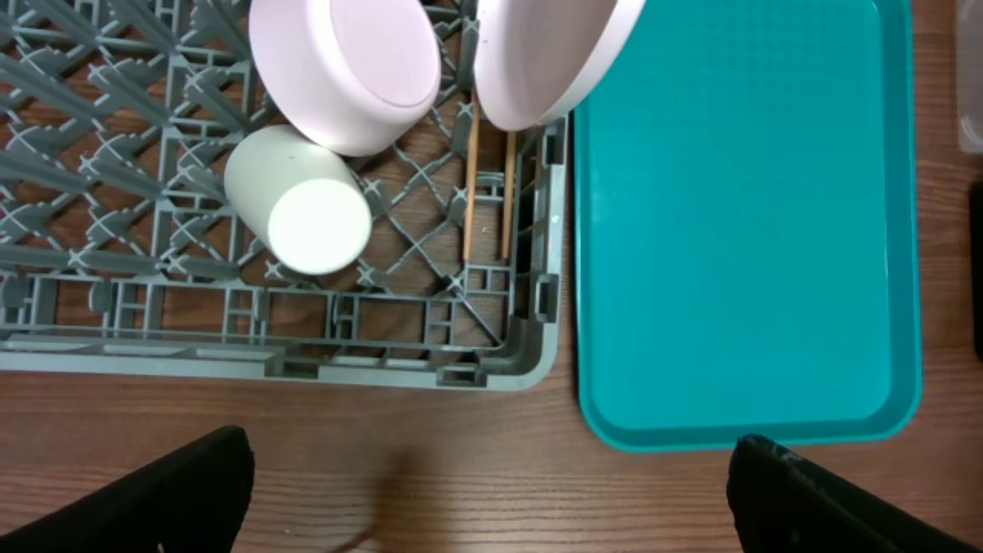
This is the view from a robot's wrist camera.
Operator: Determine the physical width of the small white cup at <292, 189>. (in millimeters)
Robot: 63
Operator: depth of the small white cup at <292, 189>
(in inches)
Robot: 10.1
